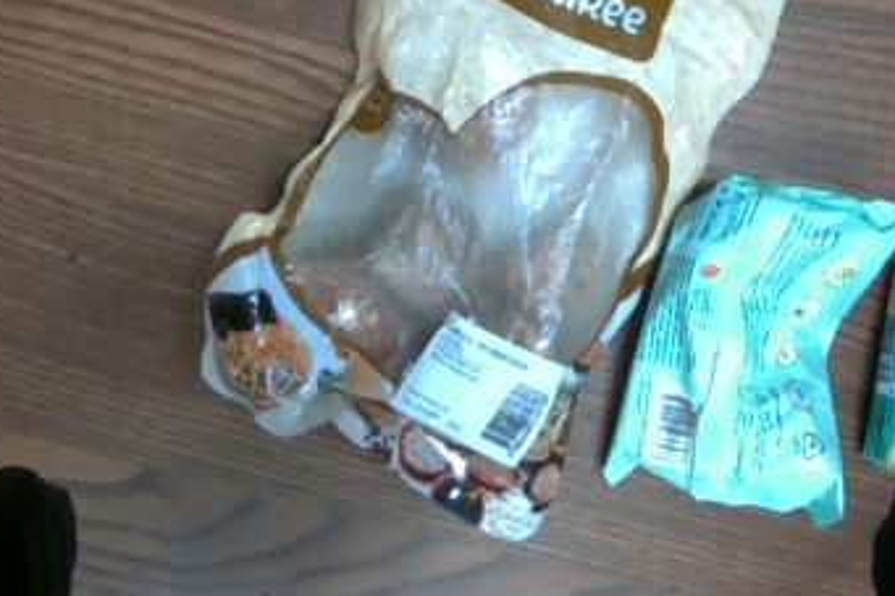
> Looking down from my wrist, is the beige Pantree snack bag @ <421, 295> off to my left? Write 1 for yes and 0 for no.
1
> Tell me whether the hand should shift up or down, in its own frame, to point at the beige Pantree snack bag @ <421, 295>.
Move down.
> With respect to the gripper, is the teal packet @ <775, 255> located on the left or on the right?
Going by the photo, right.
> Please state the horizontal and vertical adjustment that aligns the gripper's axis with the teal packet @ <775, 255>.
The gripper should go 10.4 cm to the right and 6.6 cm down.
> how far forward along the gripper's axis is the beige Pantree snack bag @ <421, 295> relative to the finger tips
About 16.6 cm, forward only.
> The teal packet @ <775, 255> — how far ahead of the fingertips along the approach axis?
Roughly 18.1 cm ahead of the tips.
